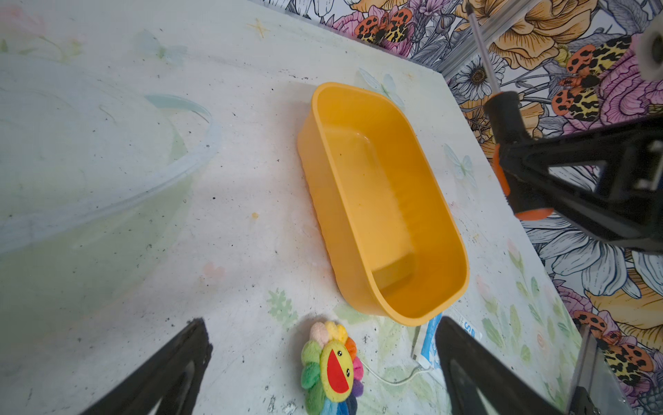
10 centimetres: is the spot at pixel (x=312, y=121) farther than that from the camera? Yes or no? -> yes
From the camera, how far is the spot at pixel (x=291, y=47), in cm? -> 35.9 centimetres
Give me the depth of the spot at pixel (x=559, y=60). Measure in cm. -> 56.3 centimetres
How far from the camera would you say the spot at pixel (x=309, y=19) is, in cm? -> 43.9 centimetres
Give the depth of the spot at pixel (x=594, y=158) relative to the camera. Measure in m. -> 0.163 metres
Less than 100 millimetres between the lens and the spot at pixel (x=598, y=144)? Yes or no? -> no
